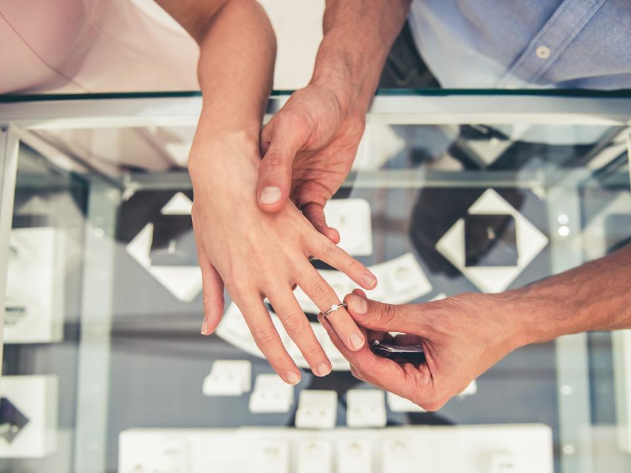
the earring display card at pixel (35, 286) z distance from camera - 680 mm.
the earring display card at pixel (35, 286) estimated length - 140 mm.
